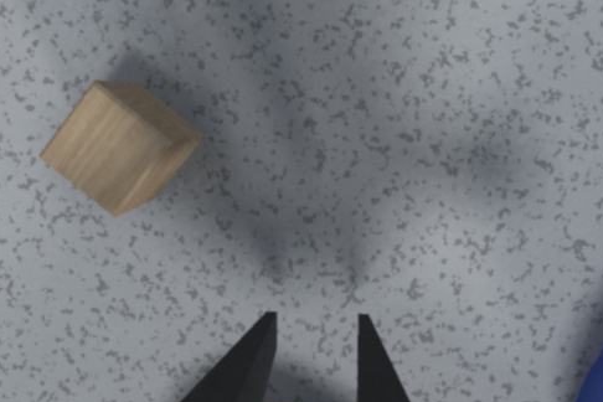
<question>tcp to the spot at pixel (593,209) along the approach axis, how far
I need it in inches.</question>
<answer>0.8 inches</answer>
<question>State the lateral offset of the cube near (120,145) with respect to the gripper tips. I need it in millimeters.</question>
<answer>51 millimeters left</answer>
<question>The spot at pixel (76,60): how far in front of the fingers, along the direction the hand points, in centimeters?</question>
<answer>2.5 centimeters</answer>
